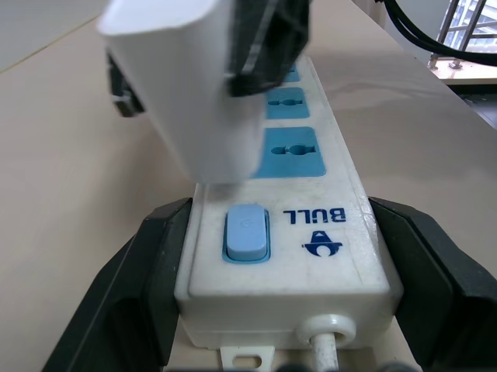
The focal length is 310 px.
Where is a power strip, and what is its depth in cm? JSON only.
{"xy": [327, 279], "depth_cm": 7.7}
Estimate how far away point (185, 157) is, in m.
0.075
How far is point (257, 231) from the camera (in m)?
0.085
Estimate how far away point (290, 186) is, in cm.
10.2
